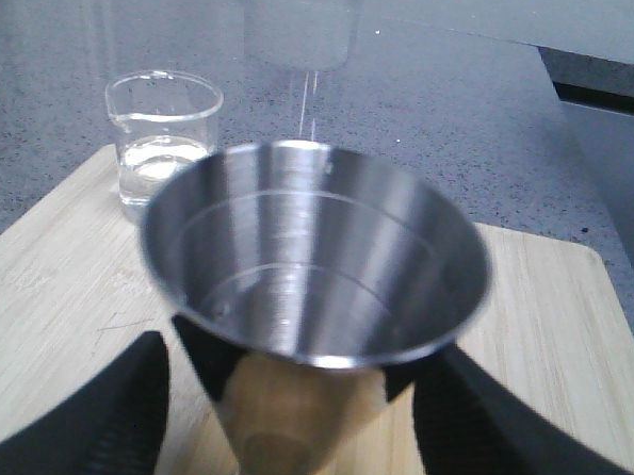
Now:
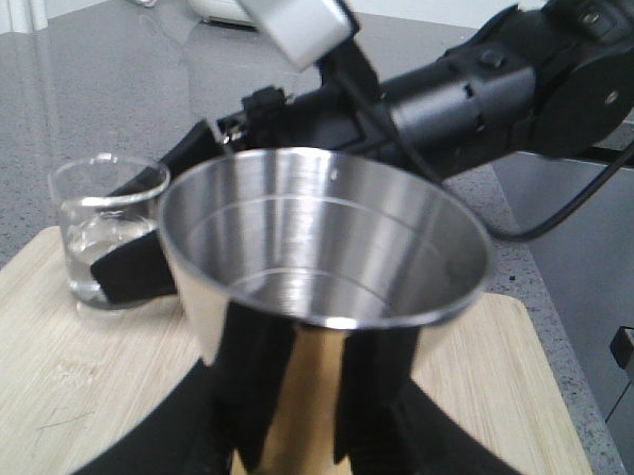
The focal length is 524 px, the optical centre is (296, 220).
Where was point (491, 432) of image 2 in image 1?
[560, 377]
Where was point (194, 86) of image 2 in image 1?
[253, 20]
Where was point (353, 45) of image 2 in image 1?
moved
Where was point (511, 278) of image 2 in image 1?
[584, 230]
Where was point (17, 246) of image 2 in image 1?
[78, 162]
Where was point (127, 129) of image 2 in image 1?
[185, 58]
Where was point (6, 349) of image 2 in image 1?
[69, 254]
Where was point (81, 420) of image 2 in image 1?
[140, 325]
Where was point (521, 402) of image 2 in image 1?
[593, 349]
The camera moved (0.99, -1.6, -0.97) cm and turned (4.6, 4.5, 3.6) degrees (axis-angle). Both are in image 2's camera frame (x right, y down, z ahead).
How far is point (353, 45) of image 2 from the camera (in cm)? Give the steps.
Same point in image 1: it moved, so can't triangulate
Depth ~ 21.5 cm
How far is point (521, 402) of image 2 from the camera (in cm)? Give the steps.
Same point in image 1: (593, 349)
Lens distortion: small
Corrected for the turn = (593, 349) rotated by (-4.6, -4.5, -3.6) degrees = (555, 371)
Parallax in x = 555 - 521 = 34 px
Pixels from centre = 555 - 296 = 259 px
Depth = (focal length * move right - pixels from centre * move ahead) / parallax = (524 * 0.99 - 259 * (-0.97)) / 34 = (518.76 - (-251.23)) / 34 = 769.99 / 34 = 22.6 cm
